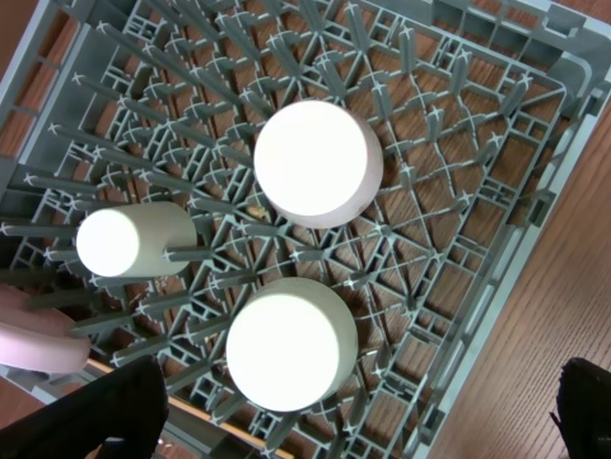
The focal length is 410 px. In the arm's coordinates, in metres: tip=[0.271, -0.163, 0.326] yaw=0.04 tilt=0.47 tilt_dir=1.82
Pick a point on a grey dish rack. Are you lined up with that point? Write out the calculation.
Grey dish rack: at (479, 80)
Going straight down, the gripper lands at: (394, 271)
Gap right in the image ≈ 0.085 m
Gap up in the image ≈ 0.194 m
Image right, in the arm's axes = (cos(yaw), sin(yaw)) = (cos(0.04), sin(0.04)) = (0.999, 0.040)
Image up, in the arm's axes = (-sin(yaw), cos(yaw)) = (-0.040, 0.999)
Move = gap right * image right + gap up * image up = 0.085 * (0.999, 0.040) + 0.194 * (-0.040, 0.999) = (0.077, 0.197) m
Target = tip + move = (0.271, -0.163) + (0.077, 0.197) = (0.348, 0.034) m
Distance to move = sqrt(0.077^2 + 0.197^2) = 0.212 m
Lined up (within 0.02 m)? 0.212 >= 0.02, so no
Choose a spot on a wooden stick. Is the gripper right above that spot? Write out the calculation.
Wooden stick: at (183, 406)
Going straight down, the gripper lands at: (394, 271)
Gap right in the image ≈ -0.212 m
Gap up in the image ≈ -0.140 m
Image right, in the arm's axes = (cos(yaw), sin(yaw)) = (cos(0.04), sin(0.04)) = (0.999, 0.040)
Image up, in the arm's axes = (-sin(yaw), cos(yaw)) = (-0.040, 0.999)
Move = gap right * image right + gap up * image up = -0.212 * (0.999, 0.040) + (-0.140) * (-0.040, 0.999) = (-0.206, -0.148) m
Target = tip + move = (0.271, -0.163) + (-0.206, -0.148) = (0.065, -0.311) m
Distance to move = sqrt((-0.206)^2 + (-0.148)^2) = 0.254 m
Lined up (within 0.02 m)? 0.254 >= 0.02, so no
